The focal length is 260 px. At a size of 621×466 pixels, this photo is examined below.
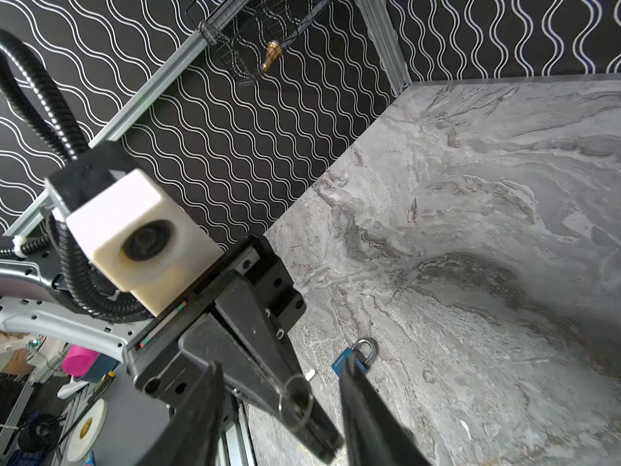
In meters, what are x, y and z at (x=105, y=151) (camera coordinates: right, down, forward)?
(-0.075, -0.028, 0.086)

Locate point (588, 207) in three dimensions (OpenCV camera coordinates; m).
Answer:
(0.313, -0.027, 0.335)

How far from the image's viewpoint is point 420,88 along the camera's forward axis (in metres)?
0.670

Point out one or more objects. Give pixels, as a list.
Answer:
- ring [296, 398]
- blue padlock [343, 362]

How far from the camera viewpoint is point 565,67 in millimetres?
480

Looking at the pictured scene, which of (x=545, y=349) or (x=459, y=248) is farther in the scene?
(x=459, y=248)

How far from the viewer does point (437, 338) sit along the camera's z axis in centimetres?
33.5

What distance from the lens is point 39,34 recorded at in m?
0.386

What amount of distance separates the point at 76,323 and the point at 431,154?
0.630m

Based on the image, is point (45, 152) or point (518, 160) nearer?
point (518, 160)

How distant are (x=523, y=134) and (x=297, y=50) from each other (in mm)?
476

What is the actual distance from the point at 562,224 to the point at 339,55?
1.865 feet

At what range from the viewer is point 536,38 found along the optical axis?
0.482 m

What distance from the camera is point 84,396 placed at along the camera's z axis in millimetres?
672

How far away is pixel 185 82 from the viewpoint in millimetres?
522

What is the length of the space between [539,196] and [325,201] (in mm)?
359

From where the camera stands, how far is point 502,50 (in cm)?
53.2

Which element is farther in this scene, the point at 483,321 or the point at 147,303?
the point at 483,321
